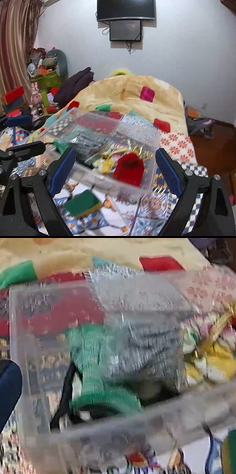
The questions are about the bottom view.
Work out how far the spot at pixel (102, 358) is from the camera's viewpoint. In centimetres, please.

~21.2 centimetres

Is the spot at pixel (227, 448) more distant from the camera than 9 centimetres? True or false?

true

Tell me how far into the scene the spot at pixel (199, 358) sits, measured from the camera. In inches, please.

~9.4 inches

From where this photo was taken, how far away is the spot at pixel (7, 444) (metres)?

~0.223 metres

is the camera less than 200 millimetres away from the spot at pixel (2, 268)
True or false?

false

